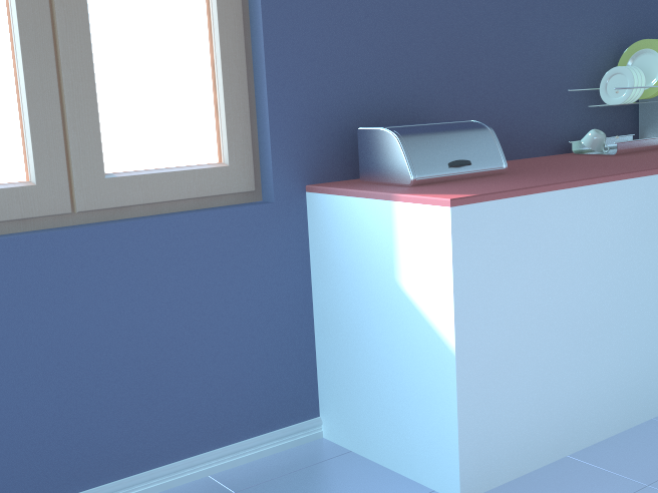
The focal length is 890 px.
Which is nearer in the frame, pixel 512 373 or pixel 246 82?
pixel 512 373

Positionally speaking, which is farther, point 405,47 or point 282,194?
point 405,47

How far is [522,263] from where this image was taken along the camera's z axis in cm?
220

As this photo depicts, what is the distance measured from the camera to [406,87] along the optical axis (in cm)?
270

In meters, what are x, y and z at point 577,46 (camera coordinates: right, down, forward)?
(0.89, -0.72, 3.12)

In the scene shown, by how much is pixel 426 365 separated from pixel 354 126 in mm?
779

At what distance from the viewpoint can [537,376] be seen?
2.28 meters

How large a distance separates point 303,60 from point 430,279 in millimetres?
755

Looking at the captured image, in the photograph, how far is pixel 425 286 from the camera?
2153mm

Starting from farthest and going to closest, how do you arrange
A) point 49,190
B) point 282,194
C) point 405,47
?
1. point 405,47
2. point 282,194
3. point 49,190

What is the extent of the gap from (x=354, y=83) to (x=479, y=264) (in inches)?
29.7

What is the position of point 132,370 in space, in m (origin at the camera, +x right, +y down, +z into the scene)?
(-0.49, 0.31, 2.28)

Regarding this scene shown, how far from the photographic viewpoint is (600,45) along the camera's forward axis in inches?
126

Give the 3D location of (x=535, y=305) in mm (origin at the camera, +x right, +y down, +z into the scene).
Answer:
(527, 150, 2245)

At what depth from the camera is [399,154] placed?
2349mm

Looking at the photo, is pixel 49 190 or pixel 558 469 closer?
pixel 49 190

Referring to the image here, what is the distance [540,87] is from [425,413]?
1.36m

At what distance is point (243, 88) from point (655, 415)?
5.05 feet

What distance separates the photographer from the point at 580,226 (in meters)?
2.32

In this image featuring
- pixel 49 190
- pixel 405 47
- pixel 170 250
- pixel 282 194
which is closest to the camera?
pixel 49 190

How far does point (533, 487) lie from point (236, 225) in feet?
3.38

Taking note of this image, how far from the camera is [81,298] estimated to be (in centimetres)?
219

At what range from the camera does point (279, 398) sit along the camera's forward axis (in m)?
2.55
